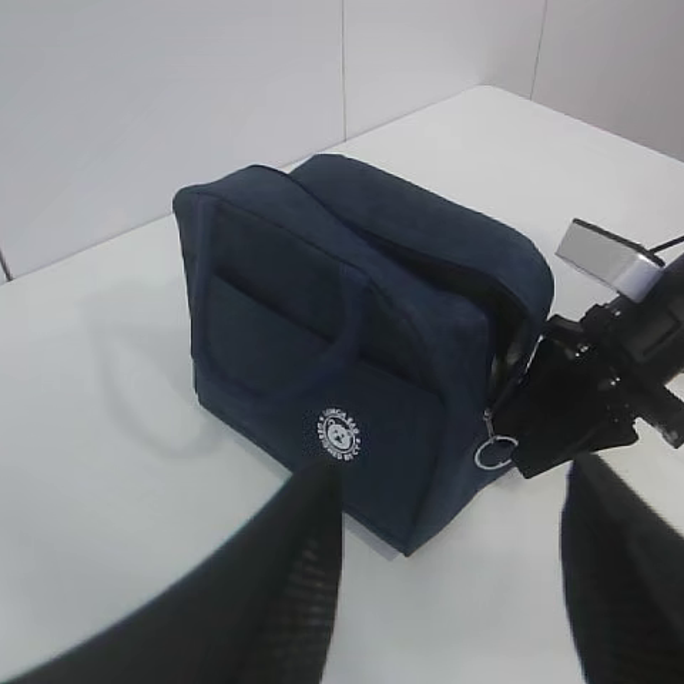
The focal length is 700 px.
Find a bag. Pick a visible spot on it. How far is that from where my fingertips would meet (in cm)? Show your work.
Where the fingertips would meet: at (451, 503), depth ≈ 12.0 cm
Bag: at (368, 312), depth ≈ 37.4 cm
Ahead = object depth − fingertip depth = 37.4 − 12.0 = 25.4 cm
Right of the fingertips ≈ -4.0 cm
Down from the fingertips ≈ -3.5 cm
Total distance = √(ahead² + right² + down²) = √(25.4² + (-4.0)² + (-3.5)²) = 26.0 cm
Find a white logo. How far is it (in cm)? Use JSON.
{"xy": [339, 433], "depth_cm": 43.4}
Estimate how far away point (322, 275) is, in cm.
38.2
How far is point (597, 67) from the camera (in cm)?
123.8
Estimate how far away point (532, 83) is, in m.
1.126
